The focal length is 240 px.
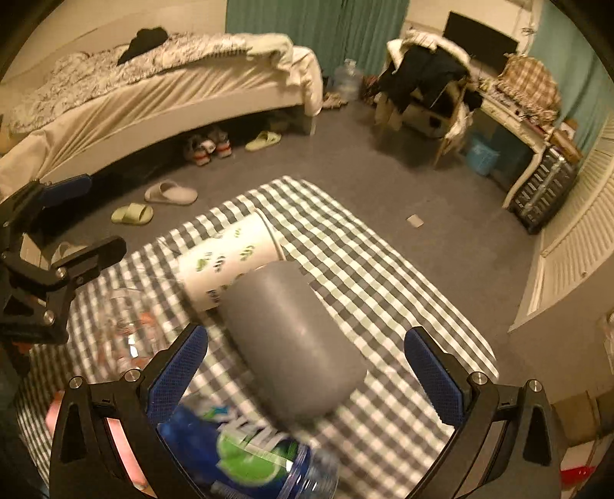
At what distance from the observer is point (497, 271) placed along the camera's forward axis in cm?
100.6

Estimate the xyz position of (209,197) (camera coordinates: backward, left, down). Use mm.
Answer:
(-1017, 458, -282)

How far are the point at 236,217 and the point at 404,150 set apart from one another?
1.715 metres

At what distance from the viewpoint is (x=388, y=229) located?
1.049 m

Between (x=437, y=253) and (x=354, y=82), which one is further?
(x=354, y=82)

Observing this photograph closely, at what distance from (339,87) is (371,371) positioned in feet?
8.487

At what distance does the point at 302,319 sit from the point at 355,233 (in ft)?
0.534

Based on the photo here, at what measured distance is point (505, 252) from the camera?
110.8 centimetres

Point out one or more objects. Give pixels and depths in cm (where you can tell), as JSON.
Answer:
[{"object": "paper cup", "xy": [230, 261], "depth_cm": 17.6}, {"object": "pink cup", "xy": [129, 455]}, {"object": "blue-labelled bottle", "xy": [246, 457], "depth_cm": 9.7}]

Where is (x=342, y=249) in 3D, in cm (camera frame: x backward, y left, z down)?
(-26.7, -3.9, -0.9)

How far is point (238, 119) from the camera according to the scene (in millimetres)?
1423

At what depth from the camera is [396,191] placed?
1.233m

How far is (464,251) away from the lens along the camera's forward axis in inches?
41.22

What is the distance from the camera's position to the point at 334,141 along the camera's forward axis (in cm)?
146.4

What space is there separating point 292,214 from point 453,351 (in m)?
0.249

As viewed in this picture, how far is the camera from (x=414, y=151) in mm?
1589

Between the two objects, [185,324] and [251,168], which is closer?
[185,324]

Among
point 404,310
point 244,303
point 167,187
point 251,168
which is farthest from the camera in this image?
point 251,168
